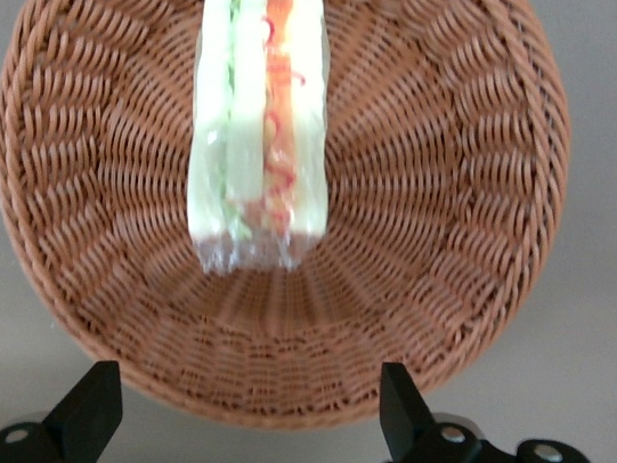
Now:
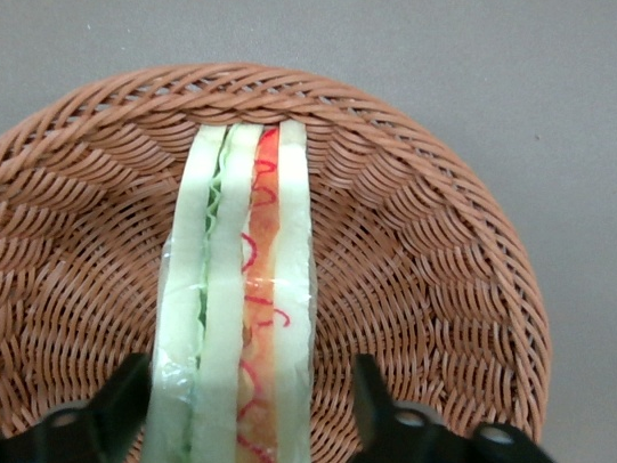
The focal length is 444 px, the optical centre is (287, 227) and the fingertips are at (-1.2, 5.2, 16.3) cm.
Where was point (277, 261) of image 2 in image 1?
[293, 33]
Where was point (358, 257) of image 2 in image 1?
[382, 68]
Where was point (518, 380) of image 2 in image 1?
[538, 162]
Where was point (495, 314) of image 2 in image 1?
[515, 102]
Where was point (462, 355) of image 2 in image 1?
[487, 155]
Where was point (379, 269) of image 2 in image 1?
[403, 80]
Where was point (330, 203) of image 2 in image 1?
[351, 18]
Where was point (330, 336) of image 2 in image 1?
[360, 148]
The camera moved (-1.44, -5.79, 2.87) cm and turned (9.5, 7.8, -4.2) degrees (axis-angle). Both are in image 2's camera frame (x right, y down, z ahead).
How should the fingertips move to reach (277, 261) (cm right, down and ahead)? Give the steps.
Same point in image 1: (293, 33)
Lens distortion: small
Corrected for the turn = (293, 33) rotated by (-9.5, -7.8, 4.2) degrees = (244, 113)
Parallax in y = 113 - 261 = -148 px
Pixels from centre = 113 - 227 = -114 px
Depth = (focal length · move down - pixels from centre · move ahead) / parallax = (444 · (-5.79) - (-114) · 2.87) / (-148) = (-2570.76 - (-327.18)) / (-148) = -2243.58 / (-148) = 15.2 cm
Right of the camera = (x - centre x) · depth / focal length = (277 - 287) · 15.2 / 444 = -0.3 cm
Down from the camera = (y - centre y) · depth / focal length = (261 - 227) · 15.2 / 444 = 1.2 cm
From the fingertips = (right, down, depth) - fingertips = (-0.3, 1.2, 15.2) - (-1.2, 5.2, 16.3) = (0.9, -4.0, -1.1) cm
Is that point where the fingertips would close? no
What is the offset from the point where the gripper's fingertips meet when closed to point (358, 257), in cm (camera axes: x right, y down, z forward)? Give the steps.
Same point in image 1: (382, 68)
Lens distortion: small
Corrected for the turn = (382, 68) rotated by (-9.5, -7.8, 4.2) degrees = (326, 154)
Parallax in y = 154 - 257 = -103 px
Pixels from centre = 154 - 227 = -73 px
Depth = (focal length · move down - pixels from centre · move ahead) / parallax = (444 · (-5.79) - (-73) · 2.87) / (-103) = (-2570.76 - (-209.51)) / (-103) = -2361.25 / (-103) = 22.9 cm
Right of the camera = (x - centre x) · depth / focal length = (358 - 287) · 22.9 / 444 = 3.7 cm
Down from the camera = (y - centre y) · depth / focal length = (257 - 227) · 22.9 / 444 = 1.5 cm
From the fingertips = (right, down, depth) - fingertips = (3.7, 1.5, 22.9) - (-1.2, 5.2, 16.3) = (4.9, -3.7, 6.6) cm
Is that point where the fingertips would close? no
